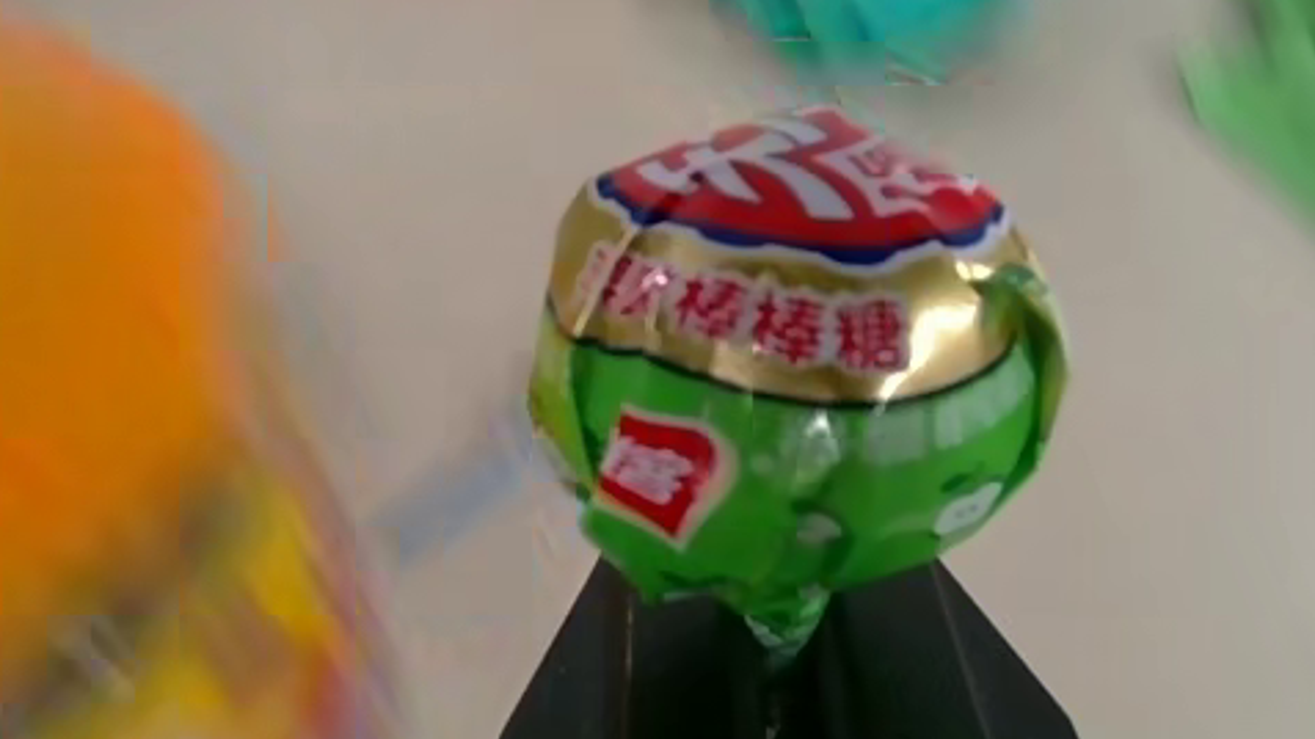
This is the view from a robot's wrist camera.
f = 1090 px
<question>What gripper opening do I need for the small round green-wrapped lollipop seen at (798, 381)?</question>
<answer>1.3 inches.</answer>
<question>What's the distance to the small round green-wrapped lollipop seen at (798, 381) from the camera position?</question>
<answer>2.3 inches.</answer>
